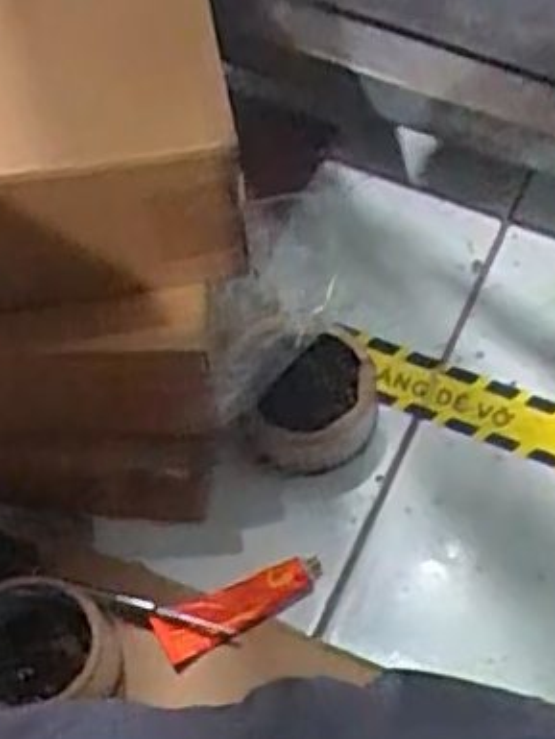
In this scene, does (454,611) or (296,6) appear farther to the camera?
(296,6)

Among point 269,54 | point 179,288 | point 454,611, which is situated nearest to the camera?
point 179,288

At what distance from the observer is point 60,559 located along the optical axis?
73.6cm

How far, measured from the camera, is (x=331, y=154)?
0.919 m

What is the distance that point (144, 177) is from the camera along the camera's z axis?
1.748ft

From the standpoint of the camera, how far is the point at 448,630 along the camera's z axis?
0.704m

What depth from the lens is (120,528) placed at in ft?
2.461

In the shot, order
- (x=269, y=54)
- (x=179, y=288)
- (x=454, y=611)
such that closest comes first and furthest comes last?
(x=179, y=288) < (x=454, y=611) < (x=269, y=54)

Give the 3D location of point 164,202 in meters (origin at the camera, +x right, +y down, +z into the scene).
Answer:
(-0.051, -0.075, 0.551)

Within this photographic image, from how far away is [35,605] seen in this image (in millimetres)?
705

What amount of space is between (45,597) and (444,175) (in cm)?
42.8

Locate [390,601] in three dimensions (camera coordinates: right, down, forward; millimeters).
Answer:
(72, 148, 717)

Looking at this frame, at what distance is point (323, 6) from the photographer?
2.815 ft

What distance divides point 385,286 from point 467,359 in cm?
8.1

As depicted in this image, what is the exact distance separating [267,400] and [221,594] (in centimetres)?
12.7

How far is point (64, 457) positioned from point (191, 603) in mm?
119

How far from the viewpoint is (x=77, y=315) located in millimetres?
605

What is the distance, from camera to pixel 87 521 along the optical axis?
74.9 cm

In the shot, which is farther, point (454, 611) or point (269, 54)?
point (269, 54)

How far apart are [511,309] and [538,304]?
2.0 cm

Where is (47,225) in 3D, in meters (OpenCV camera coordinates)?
(-0.105, -0.064, 0.555)

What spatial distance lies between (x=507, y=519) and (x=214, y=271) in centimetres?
26.6
